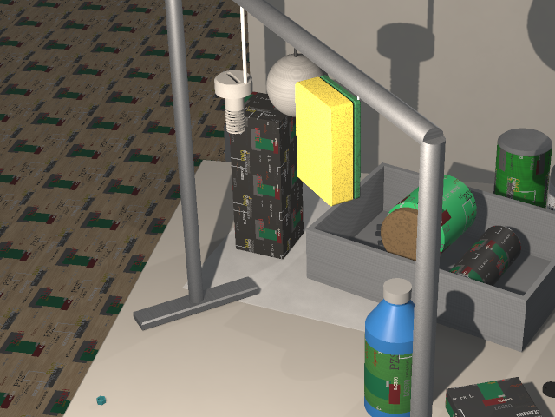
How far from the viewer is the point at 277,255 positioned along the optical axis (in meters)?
1.619

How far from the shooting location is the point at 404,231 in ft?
4.935

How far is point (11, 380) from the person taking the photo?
2.839 meters

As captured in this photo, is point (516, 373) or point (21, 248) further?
point (21, 248)

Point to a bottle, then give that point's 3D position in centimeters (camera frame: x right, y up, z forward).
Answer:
(389, 352), at (11.9, -15.2, 128.9)

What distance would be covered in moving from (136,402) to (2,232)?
2108mm

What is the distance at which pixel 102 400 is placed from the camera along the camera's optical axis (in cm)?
137.9

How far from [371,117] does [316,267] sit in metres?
0.657

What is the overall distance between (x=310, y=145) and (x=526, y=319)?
51.1 centimetres

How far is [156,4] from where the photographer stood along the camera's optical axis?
4.797m

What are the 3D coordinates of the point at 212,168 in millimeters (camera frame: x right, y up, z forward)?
(-98, 61, 1839)

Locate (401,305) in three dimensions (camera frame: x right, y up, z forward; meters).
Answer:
(0.130, -0.102, 1.281)

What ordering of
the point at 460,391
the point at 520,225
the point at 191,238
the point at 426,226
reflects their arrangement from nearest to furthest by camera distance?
the point at 426,226, the point at 460,391, the point at 191,238, the point at 520,225

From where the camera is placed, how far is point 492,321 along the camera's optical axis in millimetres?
1441

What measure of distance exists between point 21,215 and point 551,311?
224.6 cm

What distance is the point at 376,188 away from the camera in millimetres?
1675

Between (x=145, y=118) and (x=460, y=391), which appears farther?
(x=145, y=118)

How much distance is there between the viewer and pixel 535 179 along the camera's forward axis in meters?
1.650
